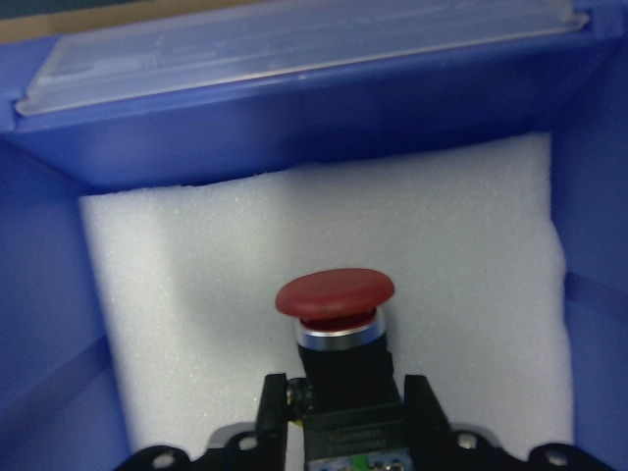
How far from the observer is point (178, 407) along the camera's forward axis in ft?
0.574

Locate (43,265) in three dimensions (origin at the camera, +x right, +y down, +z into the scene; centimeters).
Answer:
(-8.6, 0.9, 14.3)

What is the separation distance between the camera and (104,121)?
0.129m

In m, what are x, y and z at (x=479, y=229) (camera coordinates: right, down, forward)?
(0.059, -0.003, 0.166)

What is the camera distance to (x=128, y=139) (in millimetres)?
140

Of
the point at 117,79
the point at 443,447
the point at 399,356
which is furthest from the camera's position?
the point at 399,356

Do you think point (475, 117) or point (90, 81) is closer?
point (90, 81)

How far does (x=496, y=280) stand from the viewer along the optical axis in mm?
168

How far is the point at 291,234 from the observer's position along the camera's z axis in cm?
16.7

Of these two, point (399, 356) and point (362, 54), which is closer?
point (362, 54)

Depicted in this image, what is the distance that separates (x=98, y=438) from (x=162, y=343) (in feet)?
0.123

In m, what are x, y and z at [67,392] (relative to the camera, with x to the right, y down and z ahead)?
(-0.081, 0.050, 0.147)

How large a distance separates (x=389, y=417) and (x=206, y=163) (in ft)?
0.333

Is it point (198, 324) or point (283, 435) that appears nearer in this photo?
point (283, 435)

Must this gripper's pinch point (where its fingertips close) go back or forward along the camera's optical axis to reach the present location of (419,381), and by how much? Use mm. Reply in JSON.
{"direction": "back", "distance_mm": 24}

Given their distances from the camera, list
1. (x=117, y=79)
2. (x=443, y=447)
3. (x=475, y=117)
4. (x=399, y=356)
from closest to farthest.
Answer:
1. (x=443, y=447)
2. (x=117, y=79)
3. (x=475, y=117)
4. (x=399, y=356)

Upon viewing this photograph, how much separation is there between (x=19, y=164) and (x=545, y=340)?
0.622 ft

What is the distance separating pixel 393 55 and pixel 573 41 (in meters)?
0.048

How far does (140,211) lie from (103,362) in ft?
0.189

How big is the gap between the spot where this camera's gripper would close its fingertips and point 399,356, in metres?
0.026

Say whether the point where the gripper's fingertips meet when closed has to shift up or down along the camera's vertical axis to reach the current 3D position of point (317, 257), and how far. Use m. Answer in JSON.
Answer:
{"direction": "up", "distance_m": 0.050}

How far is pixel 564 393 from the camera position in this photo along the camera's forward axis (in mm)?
174

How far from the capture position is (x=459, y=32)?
4.93 inches

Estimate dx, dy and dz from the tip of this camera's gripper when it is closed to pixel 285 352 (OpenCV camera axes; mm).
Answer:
(-24, -14, 13)

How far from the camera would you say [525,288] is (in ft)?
0.554

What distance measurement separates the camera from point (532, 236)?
0.544ft

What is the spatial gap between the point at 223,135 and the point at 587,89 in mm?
113
